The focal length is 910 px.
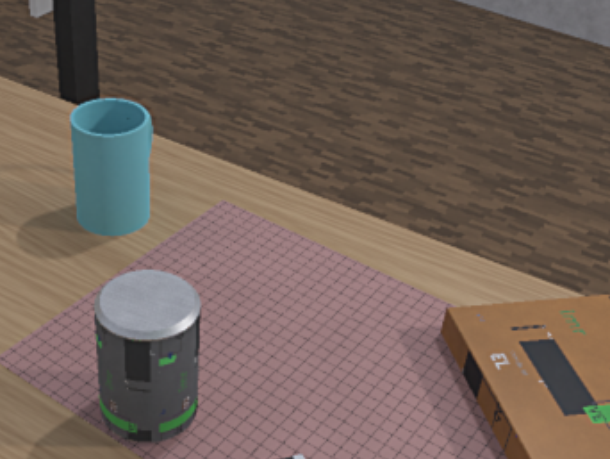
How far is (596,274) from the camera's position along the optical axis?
236.0cm

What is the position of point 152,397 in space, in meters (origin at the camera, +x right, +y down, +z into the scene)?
(-0.106, 0.117, 0.630)

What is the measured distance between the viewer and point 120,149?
2.665 feet

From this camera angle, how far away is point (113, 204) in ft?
2.77

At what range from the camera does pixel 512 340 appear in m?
0.75

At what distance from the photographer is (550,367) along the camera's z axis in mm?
730

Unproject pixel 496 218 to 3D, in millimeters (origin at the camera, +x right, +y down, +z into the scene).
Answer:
(512, -28, 2525)

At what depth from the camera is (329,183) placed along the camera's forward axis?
2.60 m

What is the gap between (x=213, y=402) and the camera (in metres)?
0.70

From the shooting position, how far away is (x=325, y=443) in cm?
68.0

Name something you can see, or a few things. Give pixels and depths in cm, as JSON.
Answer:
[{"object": "mug", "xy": [111, 165], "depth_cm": 81.9}, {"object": "can", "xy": [147, 354], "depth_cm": 60.5}]
